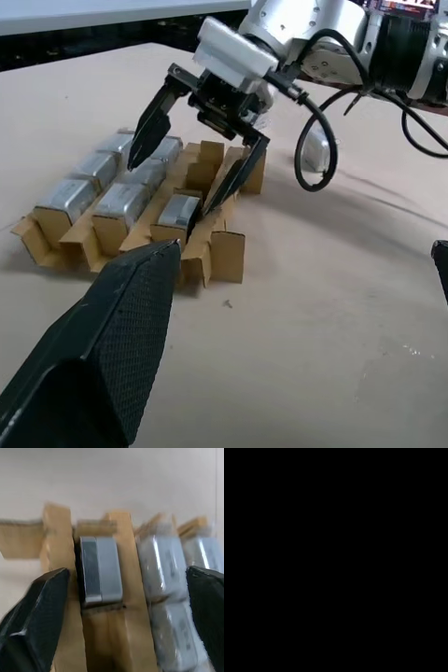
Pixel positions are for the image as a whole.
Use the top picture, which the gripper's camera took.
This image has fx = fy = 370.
The cameras at (117, 191), length end to end (millimeters)? Answer in a sentence. It's about 53 mm long.
I'm curious how wide the cameras at (117, 191) is. (in millimeters) Answer in a sentence. It measures about 30 mm.
